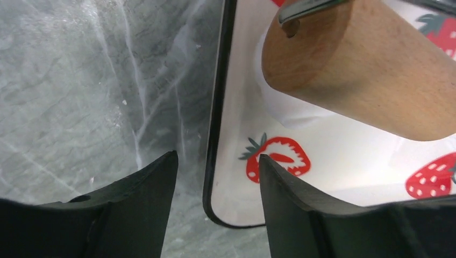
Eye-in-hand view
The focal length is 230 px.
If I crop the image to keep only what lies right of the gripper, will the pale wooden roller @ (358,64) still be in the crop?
Yes
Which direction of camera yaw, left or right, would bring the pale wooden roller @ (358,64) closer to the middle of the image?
Right
